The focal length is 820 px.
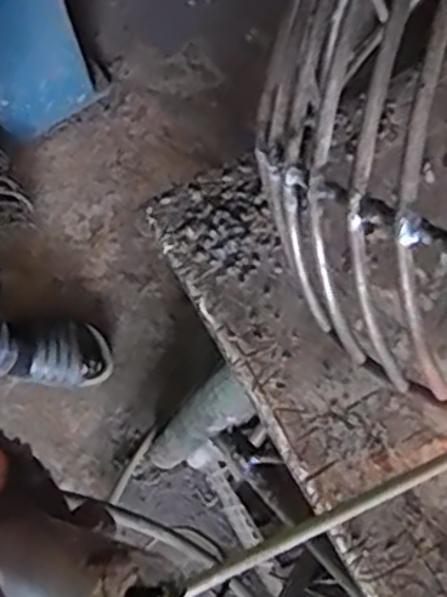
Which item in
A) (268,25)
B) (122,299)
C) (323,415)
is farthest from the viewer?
(268,25)

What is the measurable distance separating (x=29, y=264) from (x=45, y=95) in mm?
266

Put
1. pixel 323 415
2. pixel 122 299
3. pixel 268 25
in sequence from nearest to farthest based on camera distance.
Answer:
pixel 323 415 < pixel 122 299 < pixel 268 25

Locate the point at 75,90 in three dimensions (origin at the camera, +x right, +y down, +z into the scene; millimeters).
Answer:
(-242, -336, 1341)

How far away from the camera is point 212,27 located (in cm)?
145.6

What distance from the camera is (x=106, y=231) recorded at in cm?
132.2

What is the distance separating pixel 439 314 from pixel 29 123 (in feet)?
3.43

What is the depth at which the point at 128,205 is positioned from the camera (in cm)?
134.5

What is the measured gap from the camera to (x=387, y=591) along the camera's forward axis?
1.130 feet

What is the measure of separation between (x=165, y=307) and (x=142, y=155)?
0.27 m

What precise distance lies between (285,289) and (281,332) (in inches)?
0.80

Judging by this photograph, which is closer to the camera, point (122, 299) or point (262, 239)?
point (262, 239)

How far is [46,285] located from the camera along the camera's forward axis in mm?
1276

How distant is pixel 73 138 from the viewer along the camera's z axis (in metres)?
1.35

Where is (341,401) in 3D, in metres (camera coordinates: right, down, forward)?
(0.052, 0.046, 0.366)

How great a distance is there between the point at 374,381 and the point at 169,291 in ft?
3.11

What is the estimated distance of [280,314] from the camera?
1.219ft

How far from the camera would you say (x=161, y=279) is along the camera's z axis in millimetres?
1315

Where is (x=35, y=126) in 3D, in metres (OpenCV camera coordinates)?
(-0.303, -0.275, 1.314)

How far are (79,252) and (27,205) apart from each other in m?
0.11

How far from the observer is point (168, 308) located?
129.4 centimetres

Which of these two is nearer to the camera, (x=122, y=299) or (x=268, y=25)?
(x=122, y=299)
